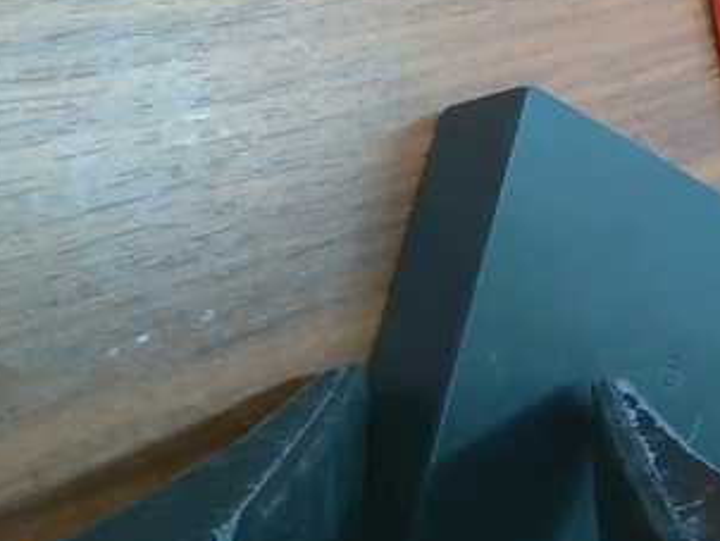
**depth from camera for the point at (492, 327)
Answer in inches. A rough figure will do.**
Close to 5 in.

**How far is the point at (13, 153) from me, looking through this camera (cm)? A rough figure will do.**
13 cm, roughly.

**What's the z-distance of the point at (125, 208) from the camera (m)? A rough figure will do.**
Maybe 0.14 m.

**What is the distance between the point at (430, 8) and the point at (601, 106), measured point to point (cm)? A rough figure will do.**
About 4 cm.

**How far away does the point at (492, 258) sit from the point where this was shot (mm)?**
I'd estimate 138 mm.

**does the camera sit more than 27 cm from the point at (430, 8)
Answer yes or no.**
no

